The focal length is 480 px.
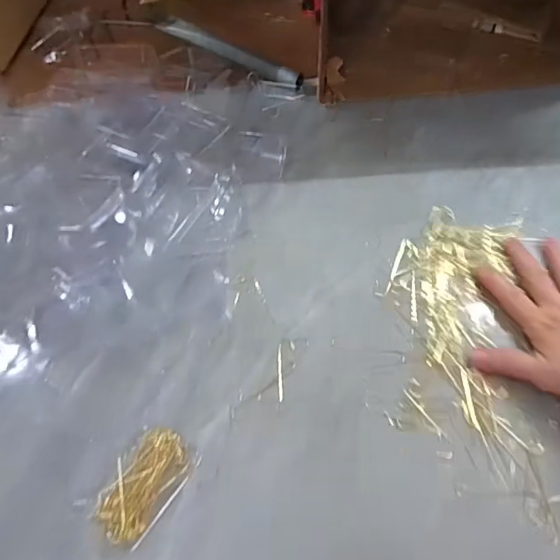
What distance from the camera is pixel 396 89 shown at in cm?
55.4

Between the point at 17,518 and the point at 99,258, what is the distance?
0.212m

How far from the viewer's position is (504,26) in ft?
1.928

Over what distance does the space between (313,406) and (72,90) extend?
1.439ft

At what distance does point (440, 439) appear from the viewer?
36.7 cm

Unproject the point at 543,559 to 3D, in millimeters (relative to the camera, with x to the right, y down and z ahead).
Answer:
(181, 189, 325)

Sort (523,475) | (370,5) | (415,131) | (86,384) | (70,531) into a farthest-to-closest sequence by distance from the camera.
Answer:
1. (370,5)
2. (415,131)
3. (86,384)
4. (70,531)
5. (523,475)

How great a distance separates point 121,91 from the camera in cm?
56.3

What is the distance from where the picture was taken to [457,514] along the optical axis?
0.345m

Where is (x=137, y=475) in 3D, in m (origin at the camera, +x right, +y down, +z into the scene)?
(-0.100, 0.140, 0.385)

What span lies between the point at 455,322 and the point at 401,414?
0.094 meters

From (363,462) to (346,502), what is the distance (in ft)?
0.098

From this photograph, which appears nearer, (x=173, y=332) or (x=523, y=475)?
(x=523, y=475)

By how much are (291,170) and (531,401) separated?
1.058 ft

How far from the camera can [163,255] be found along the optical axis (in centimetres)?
48.4

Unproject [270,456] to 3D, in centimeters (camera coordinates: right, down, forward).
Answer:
(-0.4, 13.4, 38.9)

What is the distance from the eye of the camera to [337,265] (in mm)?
455

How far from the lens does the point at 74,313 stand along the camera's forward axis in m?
0.464

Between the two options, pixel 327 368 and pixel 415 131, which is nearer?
pixel 327 368

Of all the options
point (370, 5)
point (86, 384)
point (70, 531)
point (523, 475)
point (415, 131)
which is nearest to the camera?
point (523, 475)

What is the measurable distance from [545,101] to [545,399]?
0.368 m

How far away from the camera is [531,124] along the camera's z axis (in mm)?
510
